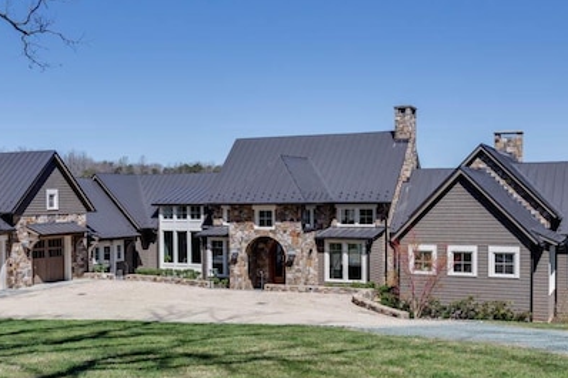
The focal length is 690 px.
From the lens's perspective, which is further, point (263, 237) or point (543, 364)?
point (263, 237)

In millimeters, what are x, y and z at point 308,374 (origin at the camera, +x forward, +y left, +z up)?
(10267, -375, -2792)

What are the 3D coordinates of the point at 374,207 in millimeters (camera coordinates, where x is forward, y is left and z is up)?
(32150, -4236, -877)

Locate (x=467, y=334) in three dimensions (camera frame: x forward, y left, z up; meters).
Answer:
(15.55, -4.16, -3.31)

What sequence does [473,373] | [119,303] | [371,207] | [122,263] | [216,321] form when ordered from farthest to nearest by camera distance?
[122,263]
[371,207]
[119,303]
[216,321]
[473,373]

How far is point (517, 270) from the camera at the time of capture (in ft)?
82.3

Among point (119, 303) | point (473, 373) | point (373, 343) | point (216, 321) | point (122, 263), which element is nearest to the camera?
point (473, 373)

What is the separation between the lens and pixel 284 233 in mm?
32710

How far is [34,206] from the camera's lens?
105 ft

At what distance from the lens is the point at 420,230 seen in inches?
1049

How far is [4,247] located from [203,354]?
21516 millimetres

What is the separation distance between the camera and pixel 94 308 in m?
23.9

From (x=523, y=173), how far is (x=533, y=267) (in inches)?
266

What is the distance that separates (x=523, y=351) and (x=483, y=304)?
42.8ft

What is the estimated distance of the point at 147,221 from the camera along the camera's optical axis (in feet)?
130

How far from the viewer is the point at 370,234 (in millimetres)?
31071

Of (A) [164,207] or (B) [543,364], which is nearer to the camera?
(B) [543,364]

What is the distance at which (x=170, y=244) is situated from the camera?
1507 inches

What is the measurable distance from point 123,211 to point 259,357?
2847cm

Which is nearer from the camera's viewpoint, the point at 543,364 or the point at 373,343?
the point at 543,364

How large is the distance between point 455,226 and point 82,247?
748 inches

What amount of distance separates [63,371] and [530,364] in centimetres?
740

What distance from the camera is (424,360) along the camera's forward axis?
11.5 m
